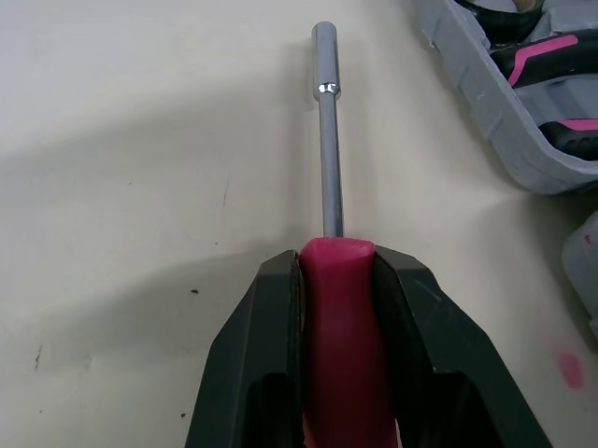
What distance is the spot at pixel 234,211 from the camera at, in cm? Number only. 11.4
What distance is the spot at pixel 478,342 from the camera at, in cm? Number only. 6.2
What distance is the spot at pixel 506,114 from the camera at, in cm? Number only. 11.2
What distance is the spot at pixel 473,151 from the camera at, in cm? Number only. 12.6
What distance is the spot at pixel 437,31 from the camera at, in cm? Number only. 13.9
What distance is the spot at pixel 435,91 from the camera at, in cm? Number only. 13.8
What's the depth of the spot at pixel 275,259 in this frame, in cm? Number only. 9.1
